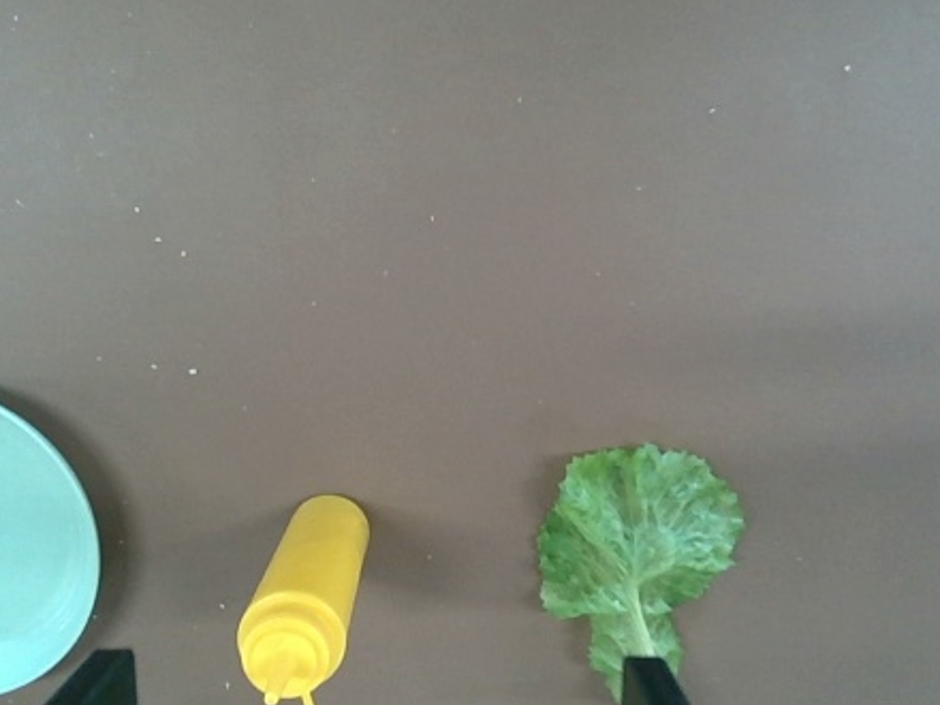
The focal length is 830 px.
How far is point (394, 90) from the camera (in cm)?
44.6
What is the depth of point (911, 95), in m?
0.436
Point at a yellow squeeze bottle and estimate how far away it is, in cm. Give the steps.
Location: (291, 635)
Edge pixels: (237, 644), (344, 648)
Span in pixels = √((344 − 237)² + (648 − 644)²) = 107 px
True span ≈ 4.6 cm
Depth = focal length × true span / span in pixels = 830 × 4.6 / 107 = 35.7 cm
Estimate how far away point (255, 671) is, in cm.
34.9
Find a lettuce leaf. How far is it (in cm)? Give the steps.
Location: (641, 528)
Edge pixels: (545, 520), (695, 597)
Span in pixels = √((695 − 545)² + (597 − 520)²) = 169 px
True span ≈ 10.1 cm
Depth = focal length × true span / span in pixels = 830 × 10.1 / 169 = 49.6 cm
